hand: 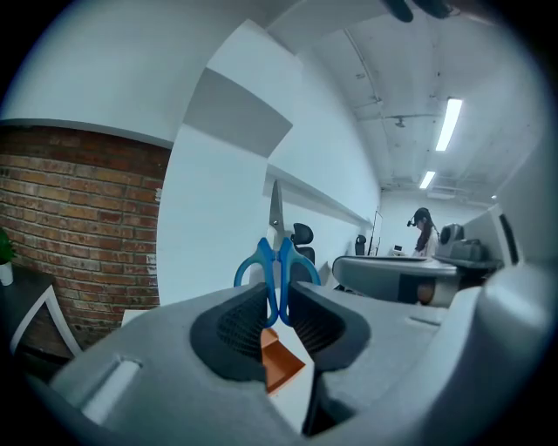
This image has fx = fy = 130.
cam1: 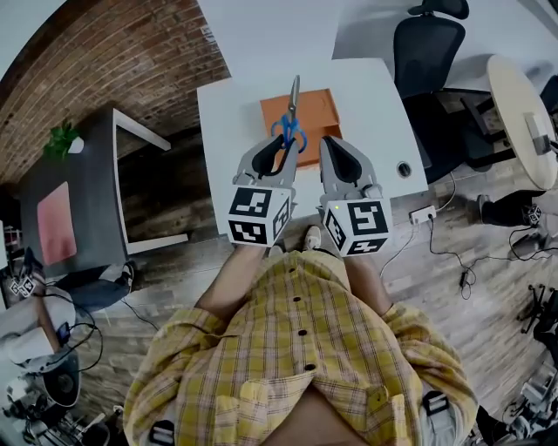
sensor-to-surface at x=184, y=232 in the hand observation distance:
0.4 m
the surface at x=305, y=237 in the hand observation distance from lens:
1.0 m
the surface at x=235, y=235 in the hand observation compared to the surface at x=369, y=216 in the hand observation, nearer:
the surface at x=235, y=235 in the hand observation
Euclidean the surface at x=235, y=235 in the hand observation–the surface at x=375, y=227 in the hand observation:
3.1 m
